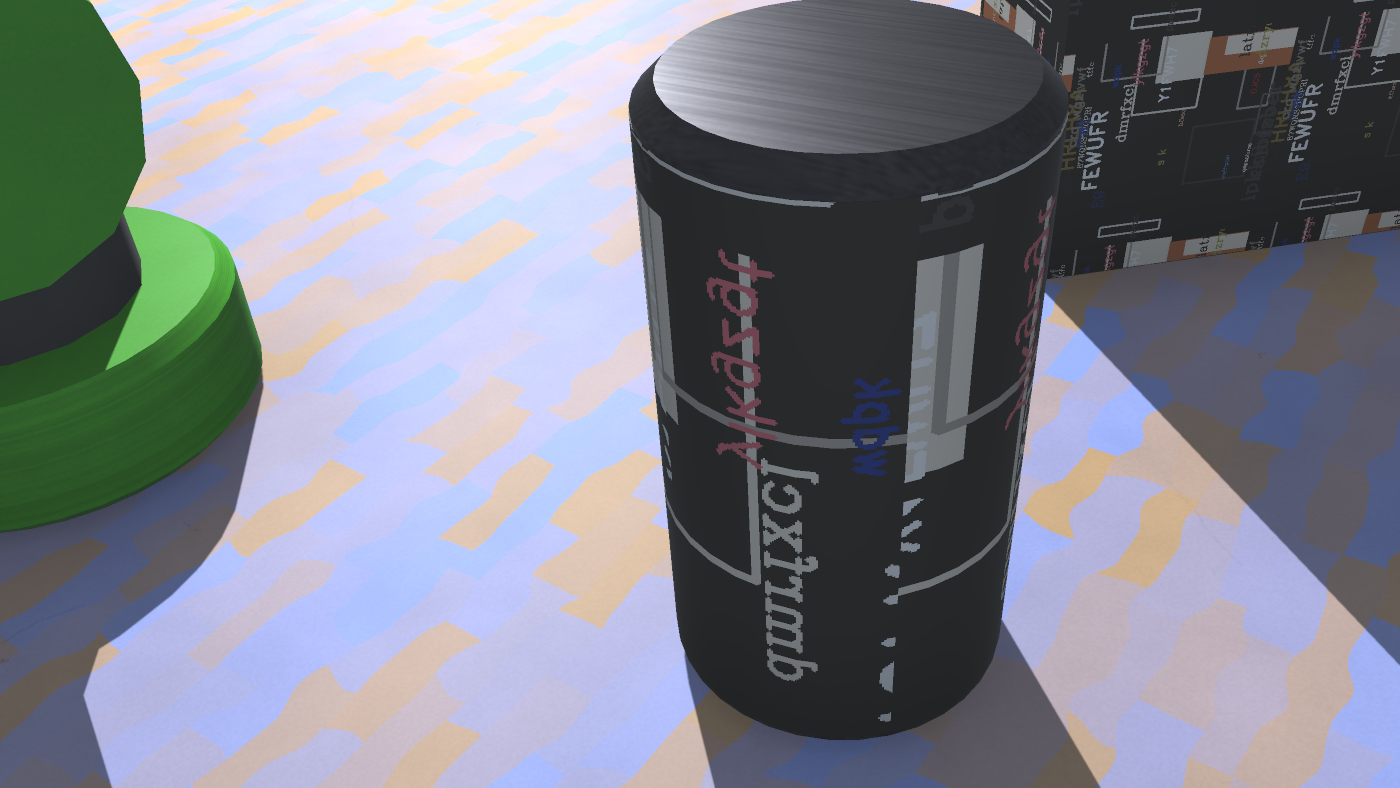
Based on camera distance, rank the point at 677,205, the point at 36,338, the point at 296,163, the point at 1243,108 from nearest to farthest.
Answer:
the point at 677,205 < the point at 36,338 < the point at 1243,108 < the point at 296,163

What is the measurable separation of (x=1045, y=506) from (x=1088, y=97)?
114 millimetres

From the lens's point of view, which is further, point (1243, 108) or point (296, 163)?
point (296, 163)

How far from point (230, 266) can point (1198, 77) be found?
0.260 meters

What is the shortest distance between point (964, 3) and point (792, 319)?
40.4cm

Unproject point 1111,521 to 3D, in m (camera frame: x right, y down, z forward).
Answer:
(0.092, 0.029, 0.282)

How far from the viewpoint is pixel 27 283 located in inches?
10.77

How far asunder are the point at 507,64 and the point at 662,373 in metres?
0.338

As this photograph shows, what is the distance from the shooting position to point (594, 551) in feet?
0.928

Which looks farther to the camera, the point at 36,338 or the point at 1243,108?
the point at 1243,108

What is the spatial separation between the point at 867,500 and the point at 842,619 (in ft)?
0.090

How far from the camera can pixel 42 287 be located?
0.276 meters

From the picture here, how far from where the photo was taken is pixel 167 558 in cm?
28.9

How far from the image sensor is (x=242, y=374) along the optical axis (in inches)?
12.84

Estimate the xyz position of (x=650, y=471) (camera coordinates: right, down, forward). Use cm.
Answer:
(-1.2, 1.9, 30.4)

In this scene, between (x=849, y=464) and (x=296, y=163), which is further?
(x=296, y=163)

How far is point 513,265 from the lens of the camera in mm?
385

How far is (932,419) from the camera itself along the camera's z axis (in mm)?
190

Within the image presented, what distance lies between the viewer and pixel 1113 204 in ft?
1.147

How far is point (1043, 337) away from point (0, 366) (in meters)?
0.261

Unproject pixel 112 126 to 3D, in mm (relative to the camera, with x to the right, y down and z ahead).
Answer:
(-125, -57, 267)

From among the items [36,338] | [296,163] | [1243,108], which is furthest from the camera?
[296,163]

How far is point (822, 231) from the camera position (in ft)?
0.553
